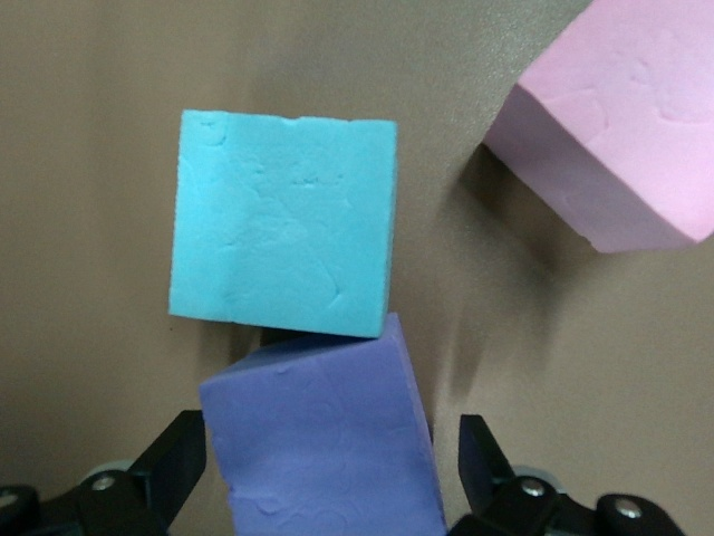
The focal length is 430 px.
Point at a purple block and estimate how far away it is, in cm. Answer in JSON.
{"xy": [316, 421], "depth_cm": 12.1}
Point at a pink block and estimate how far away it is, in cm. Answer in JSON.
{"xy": [604, 125], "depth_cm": 11.0}
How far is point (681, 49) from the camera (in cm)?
10.8
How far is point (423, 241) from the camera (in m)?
0.17
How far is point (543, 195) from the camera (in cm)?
16.4
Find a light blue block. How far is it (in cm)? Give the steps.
Location: (283, 228)
Opposite edges: (176, 215), (392, 230)
Apparent size = sqrt((392 - 176)^2 + (230 - 215)^2) = 217 px
Physical size: about 6.1 cm
Depth = focal length * physical size / apparent size = 430 * 6.1 / 217 = 12.1 cm
